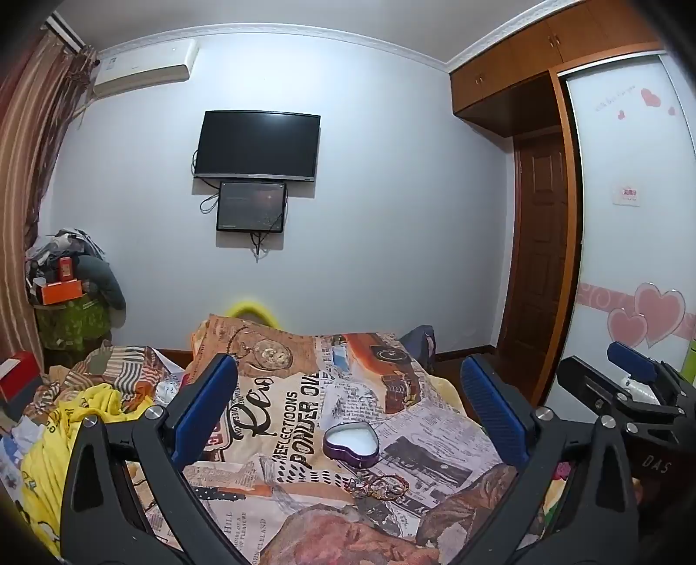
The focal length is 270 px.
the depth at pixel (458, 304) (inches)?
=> about 80.3 inches
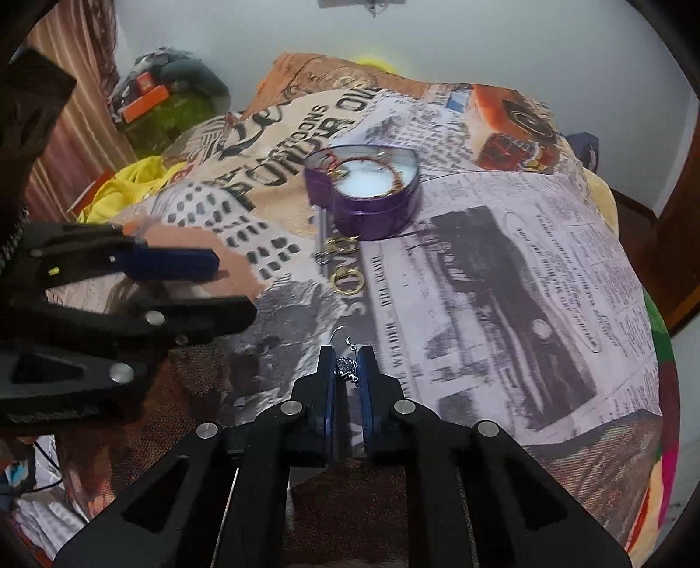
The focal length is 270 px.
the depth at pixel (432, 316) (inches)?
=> about 5.5 inches
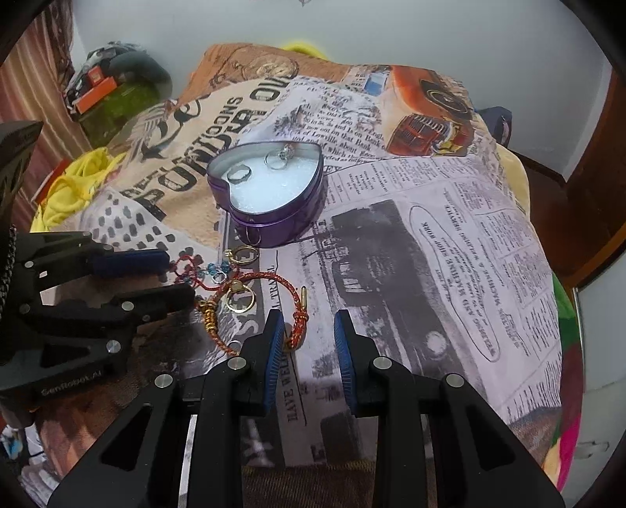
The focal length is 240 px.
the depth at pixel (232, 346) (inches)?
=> about 5.0 inches
